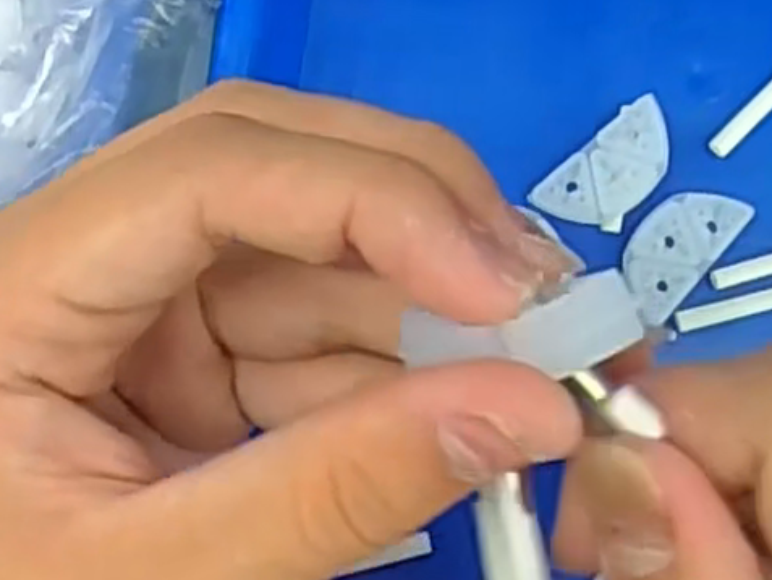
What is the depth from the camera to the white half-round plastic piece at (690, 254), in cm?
28.2
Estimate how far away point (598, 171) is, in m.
0.28
